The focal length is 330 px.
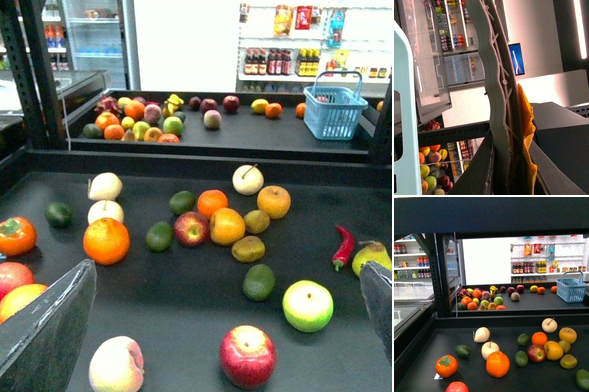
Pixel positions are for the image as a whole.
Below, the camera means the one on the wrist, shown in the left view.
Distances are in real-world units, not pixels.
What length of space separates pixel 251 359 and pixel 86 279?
418mm

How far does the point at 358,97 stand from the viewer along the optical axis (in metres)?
1.456

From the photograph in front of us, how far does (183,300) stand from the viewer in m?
0.614

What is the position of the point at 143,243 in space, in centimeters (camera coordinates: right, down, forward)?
(-12.2, 11.1, 75.5)

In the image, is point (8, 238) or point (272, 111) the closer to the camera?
point (8, 238)

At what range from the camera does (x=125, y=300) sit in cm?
61.3

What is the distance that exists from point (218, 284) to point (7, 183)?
71.2 cm

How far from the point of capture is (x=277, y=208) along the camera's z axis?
830mm

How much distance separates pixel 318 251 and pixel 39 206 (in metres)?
0.728

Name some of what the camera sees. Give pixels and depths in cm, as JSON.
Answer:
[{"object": "lemon", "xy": [259, 106], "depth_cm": 181.1}, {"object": "red apple", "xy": [247, 355], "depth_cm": 44.5}, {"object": "green apple", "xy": [307, 305], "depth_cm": 53.1}]

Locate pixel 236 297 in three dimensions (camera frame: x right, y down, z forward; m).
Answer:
(0.078, 0.194, 0.622)

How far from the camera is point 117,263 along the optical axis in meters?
0.698

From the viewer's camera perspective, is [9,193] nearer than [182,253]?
No

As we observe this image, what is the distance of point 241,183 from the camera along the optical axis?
3.120ft

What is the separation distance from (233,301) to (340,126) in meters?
1.097

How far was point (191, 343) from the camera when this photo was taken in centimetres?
53.6

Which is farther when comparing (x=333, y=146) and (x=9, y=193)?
(x=333, y=146)

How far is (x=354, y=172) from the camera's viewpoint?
995 mm
